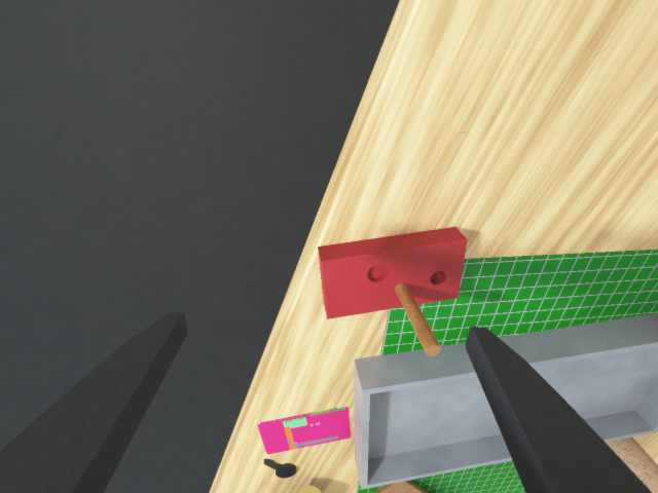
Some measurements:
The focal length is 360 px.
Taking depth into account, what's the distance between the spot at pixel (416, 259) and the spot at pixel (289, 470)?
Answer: 28.6 cm
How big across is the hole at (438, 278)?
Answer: 1.2 cm
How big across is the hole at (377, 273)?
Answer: 1.4 cm
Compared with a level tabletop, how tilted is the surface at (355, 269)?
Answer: 0°
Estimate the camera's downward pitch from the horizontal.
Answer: 57°
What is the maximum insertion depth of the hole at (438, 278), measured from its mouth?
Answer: 0.7 cm
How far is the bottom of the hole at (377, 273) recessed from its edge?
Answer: 0.4 cm
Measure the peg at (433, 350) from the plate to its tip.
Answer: 5.7 cm
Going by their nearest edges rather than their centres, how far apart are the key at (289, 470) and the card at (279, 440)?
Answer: 0.8 cm
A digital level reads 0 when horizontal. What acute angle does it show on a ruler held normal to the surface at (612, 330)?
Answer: 0°
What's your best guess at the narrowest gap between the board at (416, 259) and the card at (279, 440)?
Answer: 13.1 cm
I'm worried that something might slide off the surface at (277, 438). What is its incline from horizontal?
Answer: 0°
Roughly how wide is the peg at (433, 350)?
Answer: 0.9 cm
